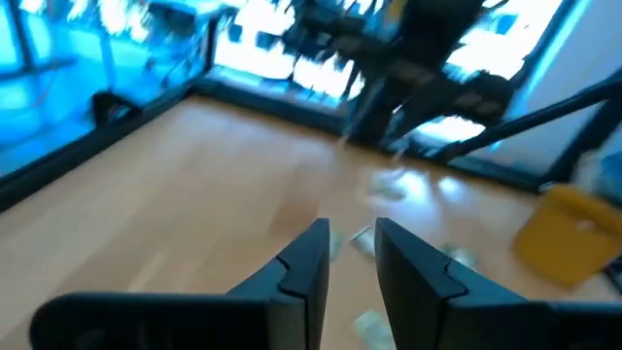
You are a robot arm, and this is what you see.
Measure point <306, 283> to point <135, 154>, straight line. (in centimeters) 43.5
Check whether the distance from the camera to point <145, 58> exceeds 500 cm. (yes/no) No.
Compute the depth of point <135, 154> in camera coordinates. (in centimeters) 42.2
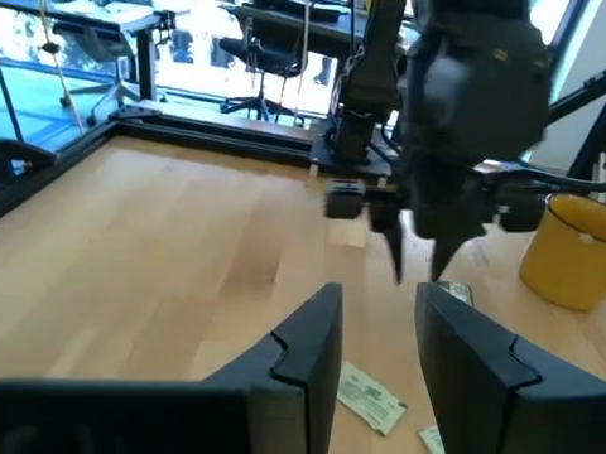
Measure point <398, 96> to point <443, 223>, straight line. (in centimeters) 32.6
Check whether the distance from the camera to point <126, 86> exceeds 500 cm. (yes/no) No.
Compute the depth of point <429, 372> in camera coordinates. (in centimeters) 8.9
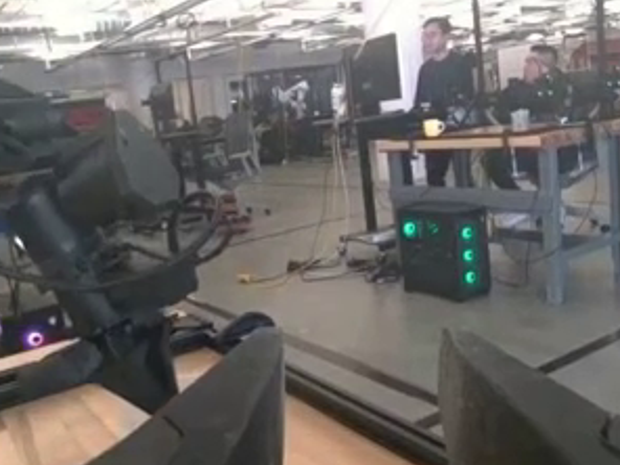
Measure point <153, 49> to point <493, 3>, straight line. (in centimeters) 233.1
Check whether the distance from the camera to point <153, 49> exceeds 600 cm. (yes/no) No.
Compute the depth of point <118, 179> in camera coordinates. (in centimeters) 46.6
